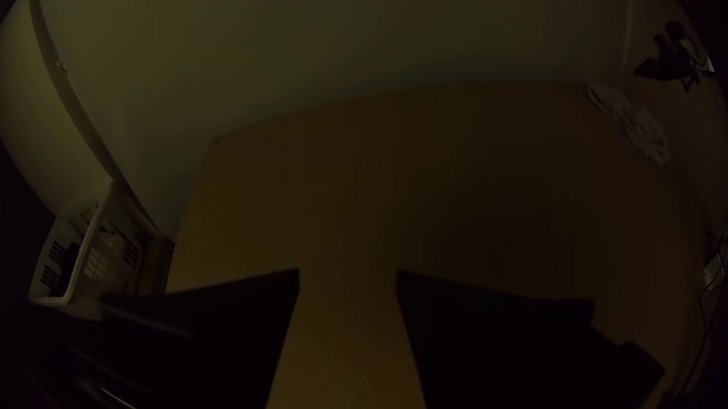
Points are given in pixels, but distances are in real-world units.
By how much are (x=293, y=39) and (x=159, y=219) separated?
0.684 m

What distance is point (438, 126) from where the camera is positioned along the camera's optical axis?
43.0cm

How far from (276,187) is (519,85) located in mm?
663

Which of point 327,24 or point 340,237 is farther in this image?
point 327,24

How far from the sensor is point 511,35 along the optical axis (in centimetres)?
45.6

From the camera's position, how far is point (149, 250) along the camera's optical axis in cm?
73.9

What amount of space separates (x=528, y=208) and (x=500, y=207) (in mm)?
43

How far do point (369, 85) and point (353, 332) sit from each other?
1.632 feet

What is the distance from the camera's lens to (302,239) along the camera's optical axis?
0.317m

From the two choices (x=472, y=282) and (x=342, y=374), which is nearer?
(x=342, y=374)

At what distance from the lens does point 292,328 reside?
24.1cm

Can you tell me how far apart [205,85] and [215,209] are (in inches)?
11.14

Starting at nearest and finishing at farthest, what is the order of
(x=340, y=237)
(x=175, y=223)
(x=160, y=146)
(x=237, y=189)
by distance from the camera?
(x=340, y=237)
(x=237, y=189)
(x=160, y=146)
(x=175, y=223)

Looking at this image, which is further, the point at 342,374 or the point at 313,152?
the point at 313,152

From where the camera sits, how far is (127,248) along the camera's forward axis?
0.636m

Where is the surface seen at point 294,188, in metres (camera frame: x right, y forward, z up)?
(-0.078, 0.382, 0.028)

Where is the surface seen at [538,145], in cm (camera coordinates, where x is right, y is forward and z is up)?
(33.7, 36.5, 11.1)

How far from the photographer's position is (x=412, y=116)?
466 millimetres

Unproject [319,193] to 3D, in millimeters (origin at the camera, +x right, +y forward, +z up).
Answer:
(-39, 366, 20)

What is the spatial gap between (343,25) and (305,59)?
104 millimetres

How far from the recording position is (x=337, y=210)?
13.35 inches

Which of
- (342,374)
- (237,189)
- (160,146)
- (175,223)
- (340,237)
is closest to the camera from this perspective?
(342,374)

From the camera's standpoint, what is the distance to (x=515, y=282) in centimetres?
22.7
